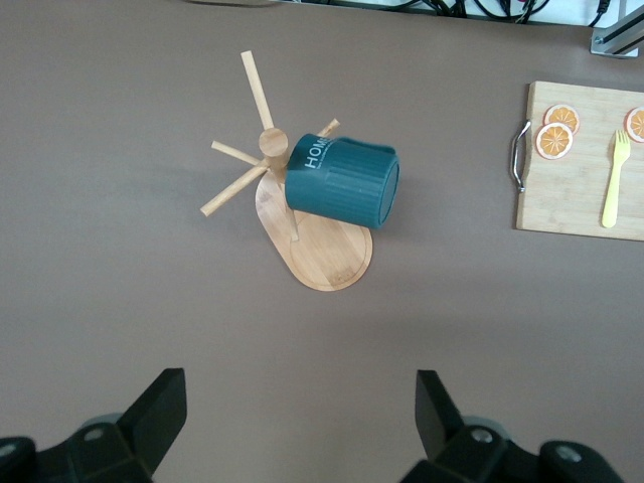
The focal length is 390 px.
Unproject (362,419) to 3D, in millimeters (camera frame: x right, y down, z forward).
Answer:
(61, 282, 632)

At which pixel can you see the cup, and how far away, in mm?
[340, 182], 371 mm

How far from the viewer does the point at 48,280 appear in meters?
0.592

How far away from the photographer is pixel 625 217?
0.636 meters

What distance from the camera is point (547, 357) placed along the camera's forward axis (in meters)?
0.650

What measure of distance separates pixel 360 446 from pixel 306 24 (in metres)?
0.681

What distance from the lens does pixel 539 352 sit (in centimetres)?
64.9

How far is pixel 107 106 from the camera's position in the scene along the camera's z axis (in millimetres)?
591

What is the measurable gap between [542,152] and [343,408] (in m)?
0.520

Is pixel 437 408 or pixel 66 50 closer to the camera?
pixel 437 408

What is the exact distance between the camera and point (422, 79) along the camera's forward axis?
24.52 inches

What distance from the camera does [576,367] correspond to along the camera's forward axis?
65.4cm

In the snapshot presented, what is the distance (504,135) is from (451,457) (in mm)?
644

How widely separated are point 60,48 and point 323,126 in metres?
0.412

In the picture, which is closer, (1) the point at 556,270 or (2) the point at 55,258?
(2) the point at 55,258

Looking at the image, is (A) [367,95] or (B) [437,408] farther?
(A) [367,95]

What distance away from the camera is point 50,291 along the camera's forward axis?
0.593 metres

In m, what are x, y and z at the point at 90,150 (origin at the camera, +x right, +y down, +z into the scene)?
(-0.359, -0.146, 0.591)
